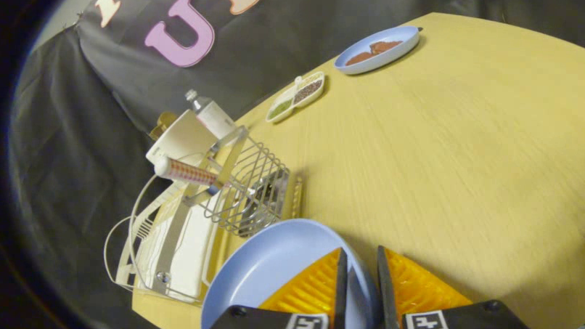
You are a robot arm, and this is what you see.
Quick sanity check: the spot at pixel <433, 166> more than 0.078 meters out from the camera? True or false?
True.
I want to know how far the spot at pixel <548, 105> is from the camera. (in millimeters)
~117 millimeters.
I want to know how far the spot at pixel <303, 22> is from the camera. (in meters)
~0.651 meters.
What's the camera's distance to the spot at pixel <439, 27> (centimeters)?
~36.1 centimeters.
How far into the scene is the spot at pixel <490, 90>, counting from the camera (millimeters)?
~182 millimeters.
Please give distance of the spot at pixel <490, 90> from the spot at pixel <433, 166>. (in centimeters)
~13.4 centimeters.
